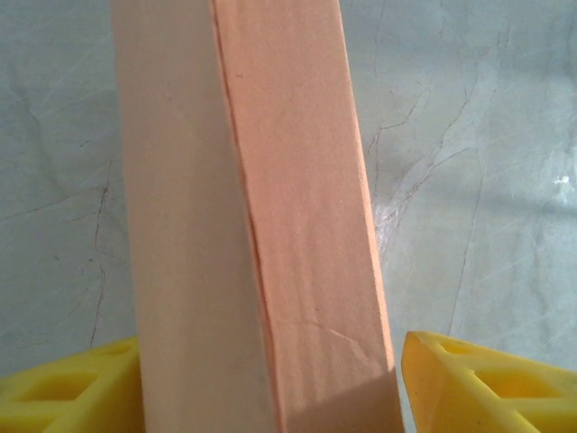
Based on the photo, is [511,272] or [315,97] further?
[511,272]

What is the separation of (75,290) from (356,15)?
203 millimetres

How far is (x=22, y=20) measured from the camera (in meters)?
0.160

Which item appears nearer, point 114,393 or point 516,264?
point 114,393

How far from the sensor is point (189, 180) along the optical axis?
66 millimetres

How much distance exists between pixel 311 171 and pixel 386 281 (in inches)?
5.13

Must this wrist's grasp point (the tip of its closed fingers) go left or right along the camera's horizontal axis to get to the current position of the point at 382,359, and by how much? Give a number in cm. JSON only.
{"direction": "right", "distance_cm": 1.8}

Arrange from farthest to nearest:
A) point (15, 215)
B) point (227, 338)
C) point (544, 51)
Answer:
1. point (544, 51)
2. point (15, 215)
3. point (227, 338)

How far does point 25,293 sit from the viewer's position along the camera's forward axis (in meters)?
0.145

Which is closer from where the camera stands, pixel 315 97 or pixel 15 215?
pixel 315 97

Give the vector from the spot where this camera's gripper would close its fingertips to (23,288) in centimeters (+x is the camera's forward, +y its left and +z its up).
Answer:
(5.3, 10.9, 0.6)

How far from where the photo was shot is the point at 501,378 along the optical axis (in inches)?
2.79

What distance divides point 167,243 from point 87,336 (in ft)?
0.370

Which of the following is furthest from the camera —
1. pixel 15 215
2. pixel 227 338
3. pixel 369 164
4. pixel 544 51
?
pixel 544 51

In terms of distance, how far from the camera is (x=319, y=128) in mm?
71

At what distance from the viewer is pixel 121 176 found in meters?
0.161

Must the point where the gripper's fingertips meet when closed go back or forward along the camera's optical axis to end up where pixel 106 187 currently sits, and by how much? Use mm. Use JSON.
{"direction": "forward", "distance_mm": 65}

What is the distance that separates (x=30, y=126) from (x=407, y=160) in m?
0.186

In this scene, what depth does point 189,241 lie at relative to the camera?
6.5 cm

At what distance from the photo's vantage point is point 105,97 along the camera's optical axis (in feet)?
0.536

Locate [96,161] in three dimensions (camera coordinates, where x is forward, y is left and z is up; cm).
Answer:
(15.9, 8.4, 2.6)

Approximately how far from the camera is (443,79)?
0.686ft

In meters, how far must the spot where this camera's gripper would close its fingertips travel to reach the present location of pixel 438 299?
0.126

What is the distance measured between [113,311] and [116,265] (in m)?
0.020

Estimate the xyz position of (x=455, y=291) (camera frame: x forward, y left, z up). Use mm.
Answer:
(191, -94, -40)

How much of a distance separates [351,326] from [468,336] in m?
0.157

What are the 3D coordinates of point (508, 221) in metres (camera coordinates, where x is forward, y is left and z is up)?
(0.206, -0.132, -0.002)
